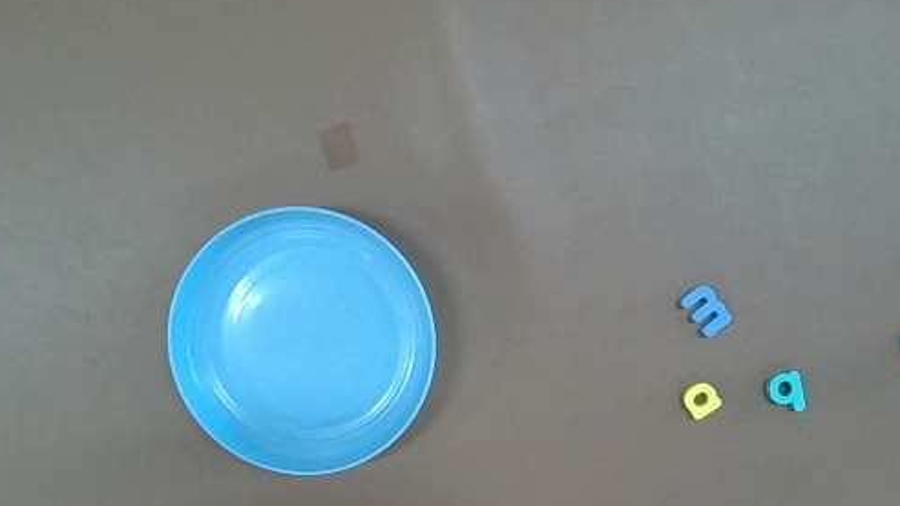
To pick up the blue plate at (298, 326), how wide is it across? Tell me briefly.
About 7.7 inches, judging by the image.

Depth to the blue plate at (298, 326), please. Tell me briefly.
21.1 inches or so.

